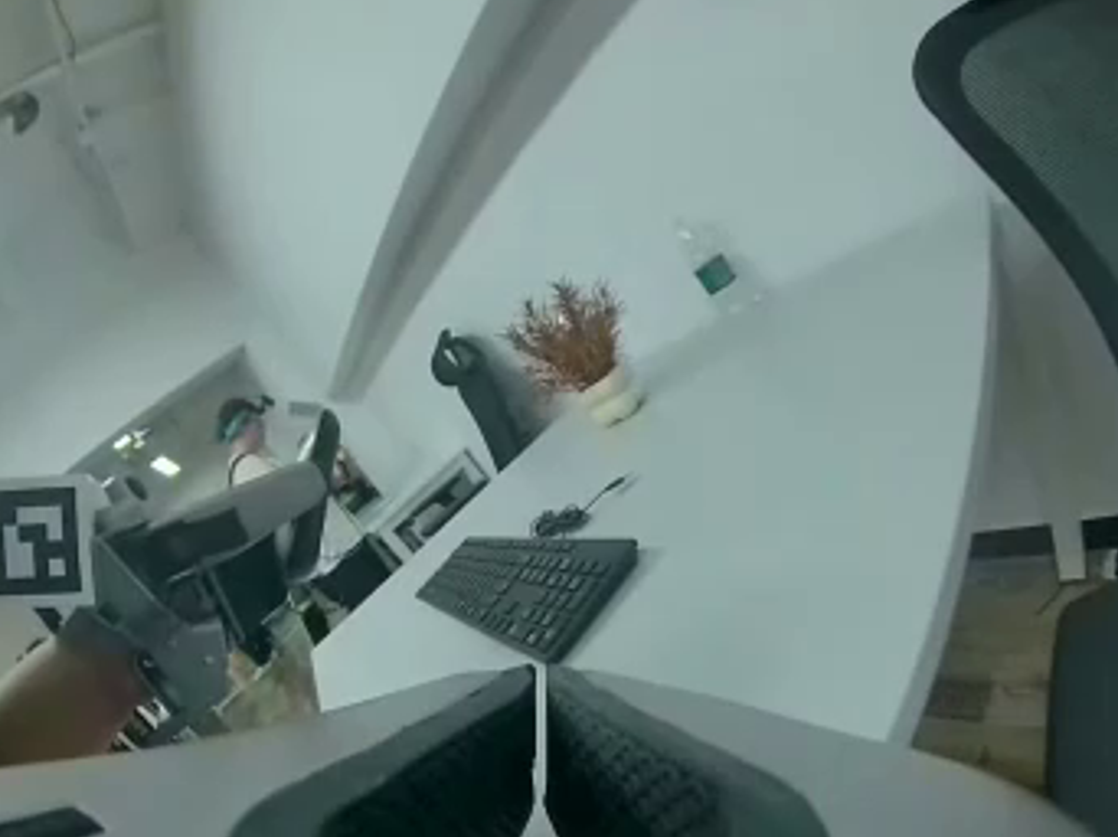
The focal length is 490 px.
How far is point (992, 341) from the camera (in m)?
0.312
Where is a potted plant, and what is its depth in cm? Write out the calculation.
Location: (563, 338)
Endpoints: (539, 384), (621, 329)
Size in pixels = √((621 − 539)² + (384 − 329)²) = 99 px
Physical size ≈ 17.4 cm
Distance = focal length × physical size ÷ size in pixels = 490 × 17.4 ÷ 99 = 86.1 cm
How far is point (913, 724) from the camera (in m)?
0.168
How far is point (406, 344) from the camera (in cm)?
208.5
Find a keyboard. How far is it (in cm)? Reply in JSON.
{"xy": [534, 593], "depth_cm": 45.4}
